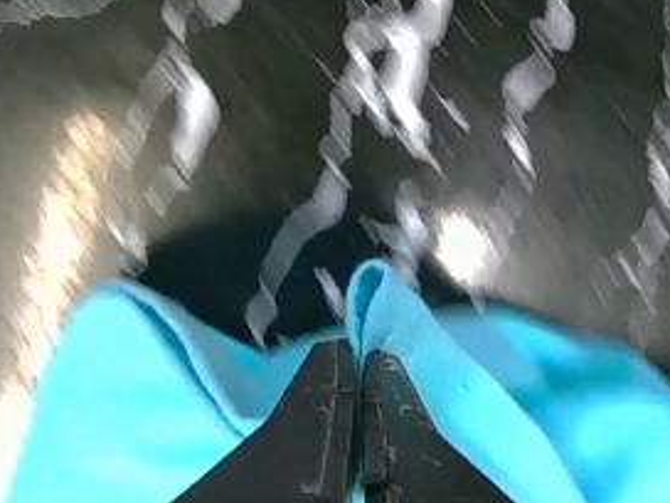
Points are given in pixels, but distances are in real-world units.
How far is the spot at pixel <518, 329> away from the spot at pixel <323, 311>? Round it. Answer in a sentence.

My estimate is 0.06 m.

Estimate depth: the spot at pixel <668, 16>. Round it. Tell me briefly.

About 0.27 m.

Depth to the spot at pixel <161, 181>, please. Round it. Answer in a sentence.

The depth is 0.27 m.

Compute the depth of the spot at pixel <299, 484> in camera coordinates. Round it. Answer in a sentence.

The depth is 0.09 m.

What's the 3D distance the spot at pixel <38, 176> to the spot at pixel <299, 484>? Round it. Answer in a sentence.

I'd say 0.20 m.

